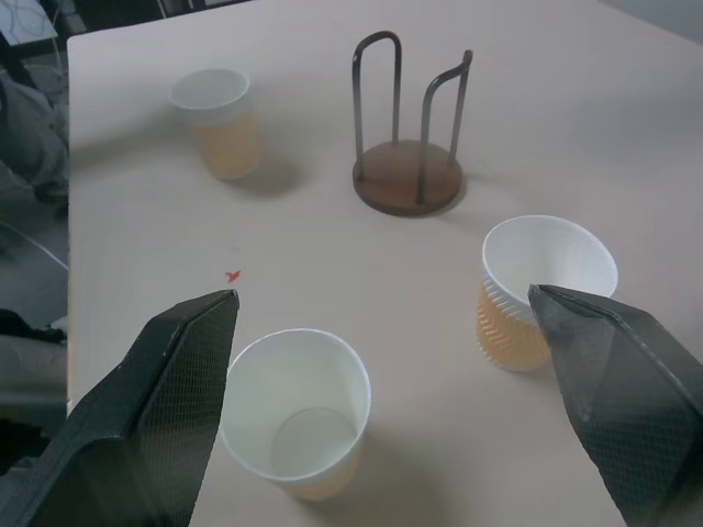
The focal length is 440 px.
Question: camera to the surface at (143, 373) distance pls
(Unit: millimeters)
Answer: The depth is 64 mm.

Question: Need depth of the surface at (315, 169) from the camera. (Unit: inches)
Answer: The depth is 16.9 in.

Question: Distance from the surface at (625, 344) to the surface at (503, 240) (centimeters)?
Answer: About 19.8 cm.

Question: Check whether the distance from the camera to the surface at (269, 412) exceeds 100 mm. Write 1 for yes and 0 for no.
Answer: 1

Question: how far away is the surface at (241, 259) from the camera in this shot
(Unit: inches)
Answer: The surface at (241, 259) sits about 14.2 in away.

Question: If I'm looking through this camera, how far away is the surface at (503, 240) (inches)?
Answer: That's 10.2 in.

